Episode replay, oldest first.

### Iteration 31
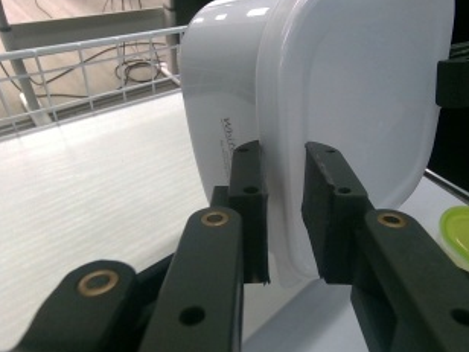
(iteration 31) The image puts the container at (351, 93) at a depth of 6.0 inches.
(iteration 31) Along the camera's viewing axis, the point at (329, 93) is 5.5 inches out.

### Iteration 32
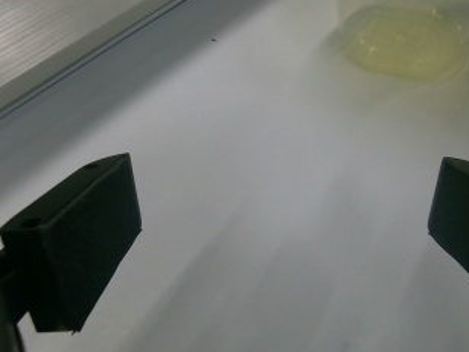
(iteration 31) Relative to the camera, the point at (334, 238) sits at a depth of 3.2 inches.
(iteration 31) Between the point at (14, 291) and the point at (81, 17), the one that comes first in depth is the point at (14, 291).
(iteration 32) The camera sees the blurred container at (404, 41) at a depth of 7.5 inches.
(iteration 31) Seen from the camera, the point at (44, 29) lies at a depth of 56.0 inches.
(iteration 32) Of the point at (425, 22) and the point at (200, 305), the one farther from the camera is the point at (425, 22).
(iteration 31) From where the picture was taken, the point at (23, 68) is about 57.4 inches away.
